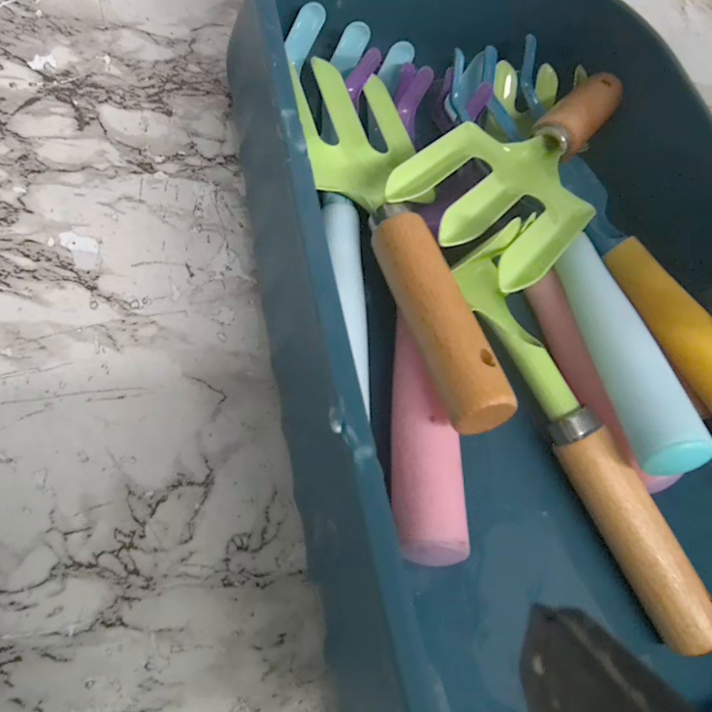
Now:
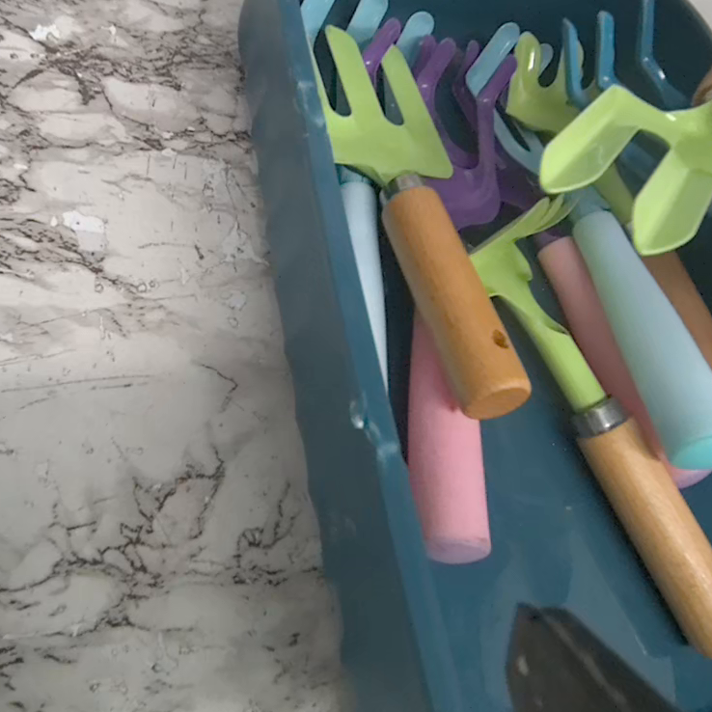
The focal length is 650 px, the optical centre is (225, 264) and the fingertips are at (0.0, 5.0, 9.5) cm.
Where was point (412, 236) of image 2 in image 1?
[402, 260]
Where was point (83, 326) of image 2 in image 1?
[78, 341]
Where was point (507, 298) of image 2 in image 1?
[486, 313]
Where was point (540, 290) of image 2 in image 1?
[517, 306]
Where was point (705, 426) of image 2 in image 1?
[673, 434]
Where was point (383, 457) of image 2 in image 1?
[359, 460]
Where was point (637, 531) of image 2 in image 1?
[611, 534]
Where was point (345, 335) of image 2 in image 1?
[324, 347]
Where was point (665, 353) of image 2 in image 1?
[634, 364]
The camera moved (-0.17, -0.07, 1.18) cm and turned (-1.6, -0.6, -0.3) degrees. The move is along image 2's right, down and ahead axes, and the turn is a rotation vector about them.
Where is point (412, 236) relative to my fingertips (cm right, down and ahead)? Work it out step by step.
Match in image 1: (402, 260)
Lens distortion: small, but non-square pixels can throw off triangulation
Estimated depth ≈ 22.4 cm
Right of the camera = (x − centre x) × depth ÷ focal length = (412 − 225) × 22.4 ÷ 650 = 6.4 cm
Down from the camera = (y − centre y) × depth ÷ focal length = (236 − 264) × 22.4 ÷ 650 = -1.0 cm
Offset = (right, down, depth) − fingertips = (6.4, -1.0, 22.4) − (0.0, 5.0, 9.5) = (6.4, -6.0, 12.9) cm
Between the fingers? no
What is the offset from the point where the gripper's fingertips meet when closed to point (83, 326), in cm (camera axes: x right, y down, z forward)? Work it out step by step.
Match in image 1: (78, 341)
Lens distortion: small
Corrected for the turn = (78, 341) rotated by (1.6, 0.6, 0.3) degrees = (85, 322)
Shift in y = 322 − 326 = -4 px, too small to triangulate
Estimated depth ≈ 21.4 cm
Right of the camera = (x − centre x) × depth ÷ focal length = (83 − 225) × 21.4 ÷ 650 = -4.7 cm
Down from the camera = (y − centre y) × depth ÷ focal length = (326 − 264) × 21.4 ÷ 650 = 2.0 cm
Offset = (right, down, depth) − fingertips = (-4.7, 2.0, 21.4) − (0.0, 5.0, 9.5) = (-4.7, -3.0, 11.9) cm
Between the fingers? no
